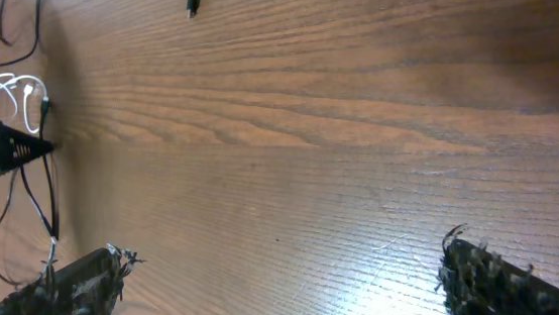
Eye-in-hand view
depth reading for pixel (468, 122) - 183 millimeters.
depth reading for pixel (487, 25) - 179 millimeters.
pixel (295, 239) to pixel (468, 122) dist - 139 millimeters.
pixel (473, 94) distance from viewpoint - 182 millimeters.
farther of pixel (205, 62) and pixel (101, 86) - Pixel (101, 86).
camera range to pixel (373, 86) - 215 millimeters.
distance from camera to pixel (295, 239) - 247 millimeters.
